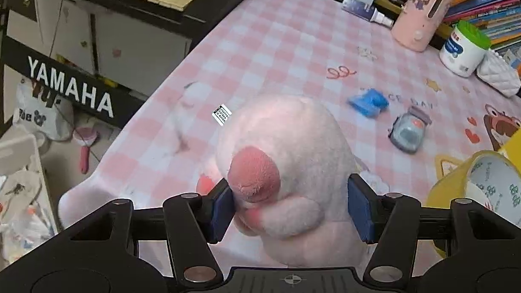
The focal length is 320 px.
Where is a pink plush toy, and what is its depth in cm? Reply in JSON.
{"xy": [289, 151], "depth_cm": 12.6}
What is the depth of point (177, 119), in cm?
32.6
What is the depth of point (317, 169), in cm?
13.0
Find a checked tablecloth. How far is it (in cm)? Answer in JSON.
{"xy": [276, 41], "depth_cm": 50.0}
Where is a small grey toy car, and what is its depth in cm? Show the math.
Pixel: (408, 130)
Edge pixels: (393, 122), (425, 135)
Apparent span = √((425 − 393)² + (135 − 122)²) = 35 px
Actual span ≈ 4.5 cm
Distance from the camera = focal length × actual span / apparent span = 320 × 4.5 / 35 = 41.1 cm
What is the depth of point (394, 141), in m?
0.40
